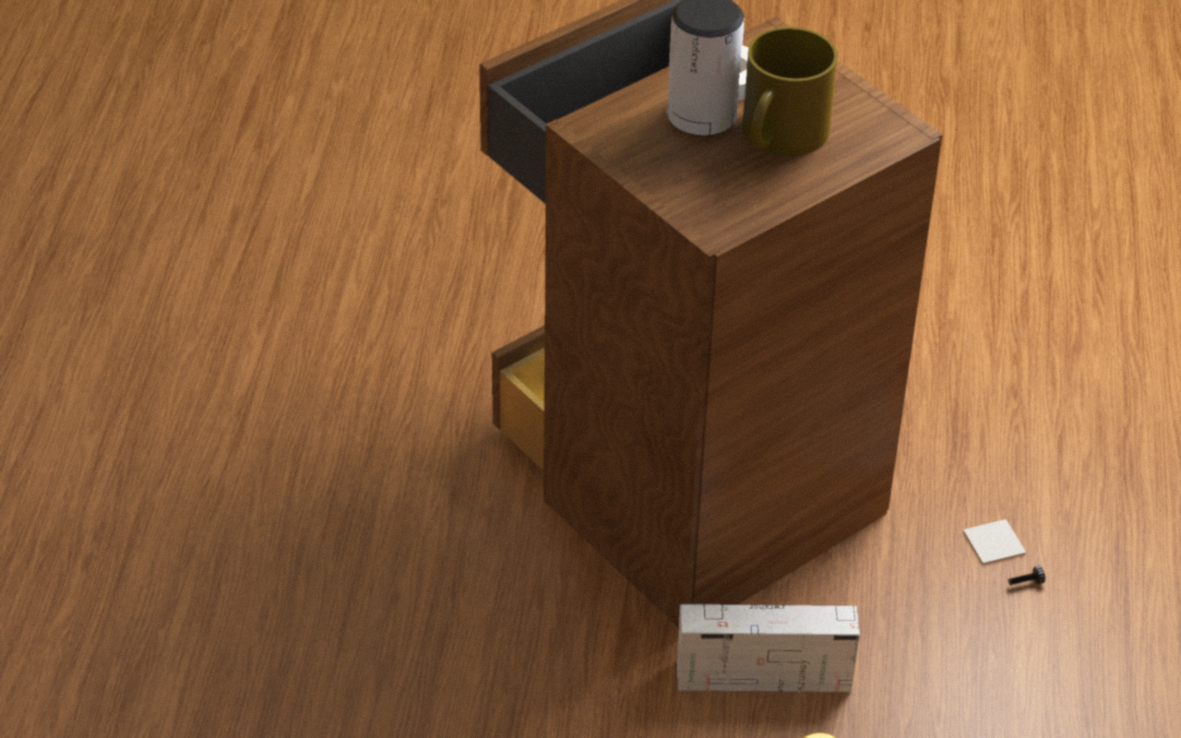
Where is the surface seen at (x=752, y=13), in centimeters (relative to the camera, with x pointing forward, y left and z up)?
(341.3, -21.7, 47.7)

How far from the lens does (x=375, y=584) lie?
2.665m

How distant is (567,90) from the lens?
257.1cm

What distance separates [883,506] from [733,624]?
0.300m

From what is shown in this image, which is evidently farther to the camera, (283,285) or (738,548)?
(283,285)

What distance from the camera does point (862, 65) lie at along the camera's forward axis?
3332 millimetres

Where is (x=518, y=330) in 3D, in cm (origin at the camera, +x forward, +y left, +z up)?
(295.2, 8.3, 4.4)

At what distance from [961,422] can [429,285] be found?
64.5cm

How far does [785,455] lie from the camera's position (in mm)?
2543

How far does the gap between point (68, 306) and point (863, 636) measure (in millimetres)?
1015

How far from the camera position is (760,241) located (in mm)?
2299

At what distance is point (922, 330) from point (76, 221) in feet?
3.355

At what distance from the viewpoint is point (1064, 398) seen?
2.885 m

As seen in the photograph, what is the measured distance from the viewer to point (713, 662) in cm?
253.9

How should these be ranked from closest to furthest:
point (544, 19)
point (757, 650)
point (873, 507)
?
point (757, 650) < point (873, 507) < point (544, 19)

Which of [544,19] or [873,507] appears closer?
[873,507]

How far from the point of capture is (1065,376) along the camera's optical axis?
2912 millimetres

